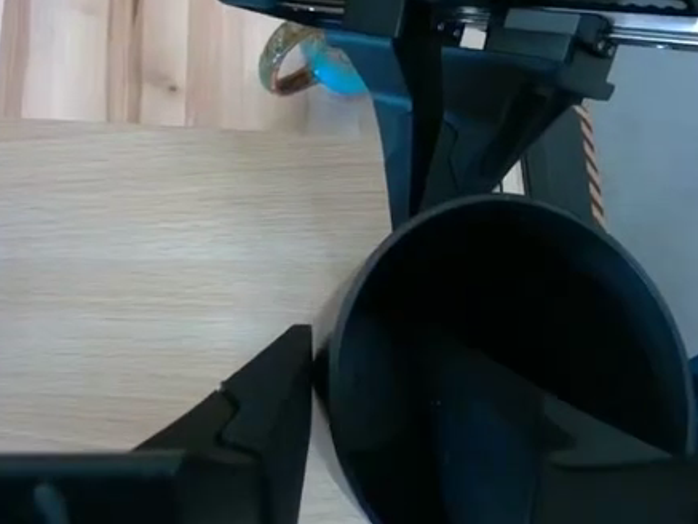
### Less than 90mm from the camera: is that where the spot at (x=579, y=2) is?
no

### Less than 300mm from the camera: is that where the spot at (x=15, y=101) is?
no

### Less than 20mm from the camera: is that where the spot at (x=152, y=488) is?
no

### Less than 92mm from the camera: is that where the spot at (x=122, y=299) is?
no

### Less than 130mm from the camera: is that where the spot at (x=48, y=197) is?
no

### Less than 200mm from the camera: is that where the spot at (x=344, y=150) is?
no

